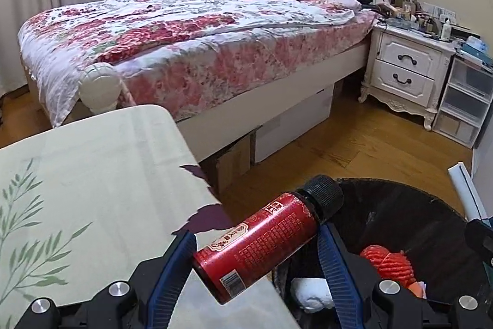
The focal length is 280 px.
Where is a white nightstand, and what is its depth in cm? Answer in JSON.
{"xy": [407, 65], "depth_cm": 146.4}
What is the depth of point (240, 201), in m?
1.093
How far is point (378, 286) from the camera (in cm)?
7.3
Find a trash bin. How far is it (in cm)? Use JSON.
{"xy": [394, 216], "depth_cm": 34.6}
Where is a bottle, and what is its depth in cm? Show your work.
Pixel: (268, 236)
Endpoints: (256, 212), (287, 257)
Size in pixels = √((287 − 256)² + (257 − 212)²) = 55 px
Actual size ≈ 2.2 cm
Depth = focal length × actual size ÷ size in pixels = 280 × 2.2 ÷ 55 = 11.2 cm
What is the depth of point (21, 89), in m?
1.977
